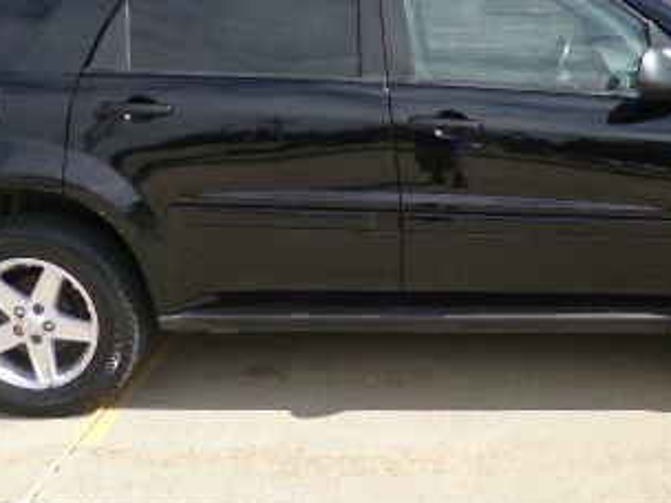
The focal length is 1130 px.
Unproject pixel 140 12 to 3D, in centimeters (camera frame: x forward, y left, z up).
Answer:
(413, 70, 86)

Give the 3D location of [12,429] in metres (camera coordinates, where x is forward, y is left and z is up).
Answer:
(4.22, 1.18, -0.65)

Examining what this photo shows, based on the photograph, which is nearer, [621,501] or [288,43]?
[621,501]

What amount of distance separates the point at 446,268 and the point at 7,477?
166cm

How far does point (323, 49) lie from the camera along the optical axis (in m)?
4.05

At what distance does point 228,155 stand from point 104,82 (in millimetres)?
513

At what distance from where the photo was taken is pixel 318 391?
176 inches

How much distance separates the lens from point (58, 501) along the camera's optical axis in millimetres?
3620

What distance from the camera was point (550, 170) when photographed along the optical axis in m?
3.95

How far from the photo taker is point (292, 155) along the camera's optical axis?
158 inches

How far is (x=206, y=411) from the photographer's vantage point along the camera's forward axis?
431cm

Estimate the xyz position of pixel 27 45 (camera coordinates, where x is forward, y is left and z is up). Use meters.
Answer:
(4.15, 1.10, 0.74)

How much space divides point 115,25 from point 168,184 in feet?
1.99

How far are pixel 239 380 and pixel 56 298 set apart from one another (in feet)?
2.72

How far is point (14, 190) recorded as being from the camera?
4217 millimetres

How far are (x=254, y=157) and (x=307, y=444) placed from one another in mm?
1030

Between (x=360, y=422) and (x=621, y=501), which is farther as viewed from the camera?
(x=360, y=422)

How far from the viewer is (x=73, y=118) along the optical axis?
4.07m

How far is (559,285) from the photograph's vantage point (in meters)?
4.10

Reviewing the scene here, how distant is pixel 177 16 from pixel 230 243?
841mm
